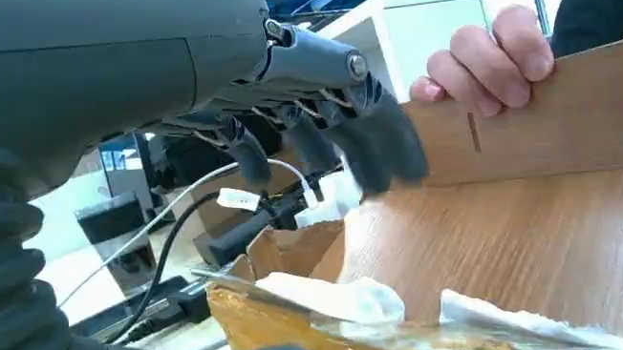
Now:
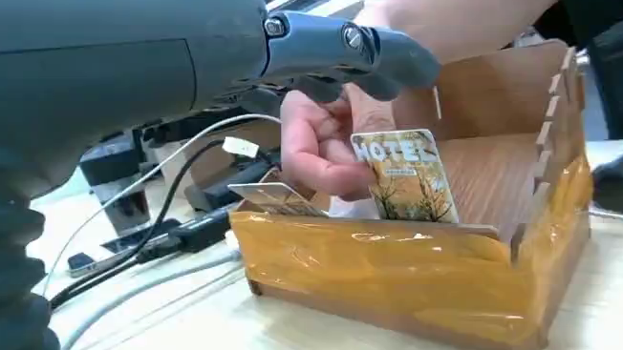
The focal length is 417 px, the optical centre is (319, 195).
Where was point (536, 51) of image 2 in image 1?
[618, 54]
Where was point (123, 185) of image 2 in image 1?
[125, 240]
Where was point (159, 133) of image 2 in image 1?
[166, 179]
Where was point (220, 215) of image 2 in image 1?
[224, 274]
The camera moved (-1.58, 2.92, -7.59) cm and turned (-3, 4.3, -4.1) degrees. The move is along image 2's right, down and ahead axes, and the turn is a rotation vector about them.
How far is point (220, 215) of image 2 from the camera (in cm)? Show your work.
In image 1: (224, 274)
Lens distortion: small
Corrected for the turn = (224, 274) rotated by (3, -4.3, 4.1) degrees = (187, 245)
Parallax in x = 187 − 220 = -33 px
Pixels from centre = 187 − 319 = -132 px
Depth = (focal length × move right − pixels from centre × move ahead) / parallax = (417 × (-1.58) − (-132) × (-7.59)) / (-33) = (-658.86 − 1001.88) / (-33) = -1660.74 / (-33) = 50.3 cm
